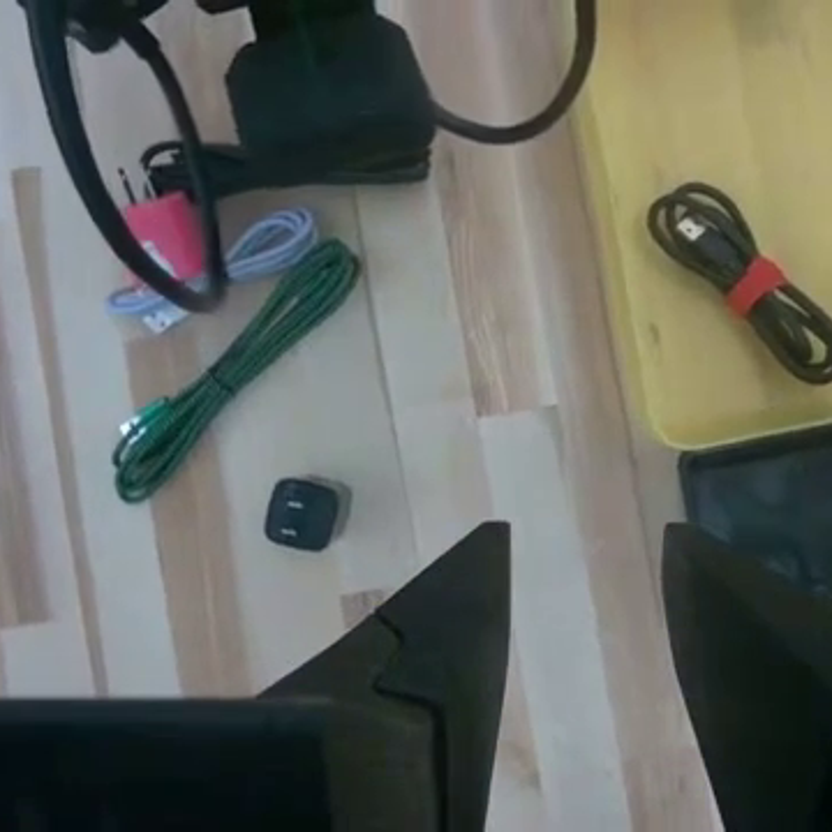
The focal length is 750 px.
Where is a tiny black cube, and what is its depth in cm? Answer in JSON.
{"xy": [301, 523], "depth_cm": 35.4}
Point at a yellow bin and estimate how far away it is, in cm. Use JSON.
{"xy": [800, 102], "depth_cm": 41.3}
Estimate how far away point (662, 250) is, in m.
0.41
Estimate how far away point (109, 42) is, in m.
0.26
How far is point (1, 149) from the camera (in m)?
0.39
